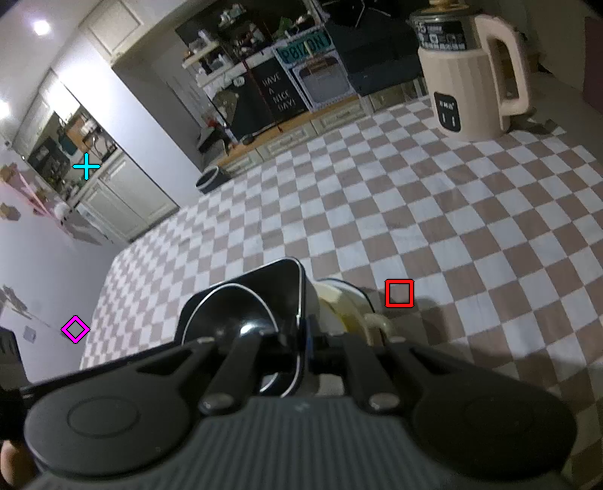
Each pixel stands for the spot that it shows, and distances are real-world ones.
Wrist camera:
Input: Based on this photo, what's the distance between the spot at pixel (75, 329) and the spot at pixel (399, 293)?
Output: 1.248 m
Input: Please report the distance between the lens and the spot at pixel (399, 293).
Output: 0.293 m
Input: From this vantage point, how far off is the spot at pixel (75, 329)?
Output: 0.875 m
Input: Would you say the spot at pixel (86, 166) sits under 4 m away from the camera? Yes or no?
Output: yes
